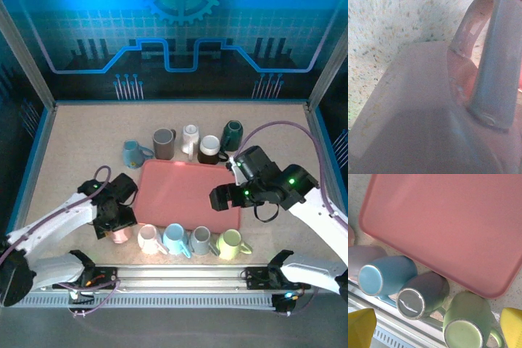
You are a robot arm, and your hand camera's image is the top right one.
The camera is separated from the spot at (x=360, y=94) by 16 centimeters.
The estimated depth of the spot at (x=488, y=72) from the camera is 8 centimeters.
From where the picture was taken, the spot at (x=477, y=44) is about 13 centimeters away.
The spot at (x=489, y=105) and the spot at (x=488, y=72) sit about 2 centimeters from each other.
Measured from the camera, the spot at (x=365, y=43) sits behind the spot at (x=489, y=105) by 6 centimeters.
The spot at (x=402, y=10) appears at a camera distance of 12 centimeters.
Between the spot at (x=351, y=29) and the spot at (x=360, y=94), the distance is 7 centimeters.
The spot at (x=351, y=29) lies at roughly 13 centimeters from the camera.
